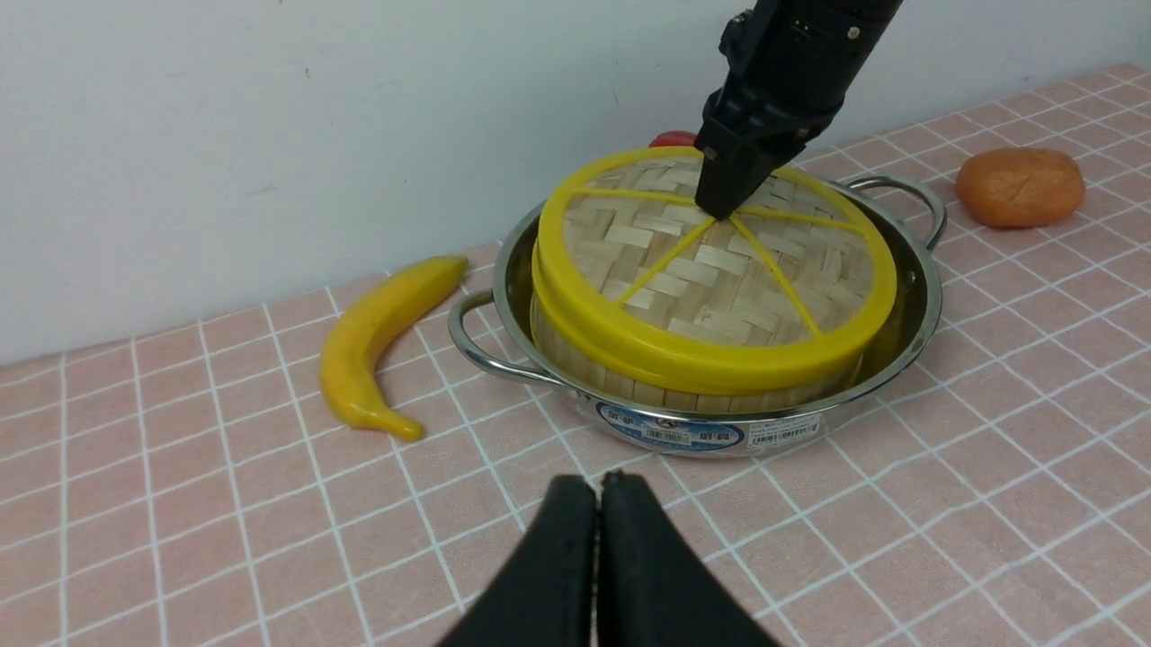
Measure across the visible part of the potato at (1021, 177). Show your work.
Real span ≈ 6.2 cm
Endpoints: (1021, 147), (1021, 227)
Apparent span = 227 - 147 = 80 px
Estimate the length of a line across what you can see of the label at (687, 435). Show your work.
Real span ≈ 7.3 cm
Endpoints: (604, 420), (736, 444)
Apparent span = √((736 - 604)² + (444 - 420)²) = 134 px
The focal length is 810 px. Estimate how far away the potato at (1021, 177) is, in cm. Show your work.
Distance = focal length × real span / apparent span = 810 × 6.2 / 80 = 62.8 cm
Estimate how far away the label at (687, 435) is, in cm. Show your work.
Distance = focal length × real span / apparent span = 810 × 7.3 / 134 = 44.1 cm
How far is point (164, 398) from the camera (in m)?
0.55
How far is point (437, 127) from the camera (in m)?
0.60
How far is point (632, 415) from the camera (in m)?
0.43
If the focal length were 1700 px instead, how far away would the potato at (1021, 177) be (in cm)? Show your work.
Distance = focal length × real span / apparent span = 1700 × 6.2 / 80 = 131.8 cm
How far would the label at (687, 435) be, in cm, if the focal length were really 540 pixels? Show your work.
Distance = focal length × real span / apparent span = 540 × 7.3 / 134 = 29.4 cm
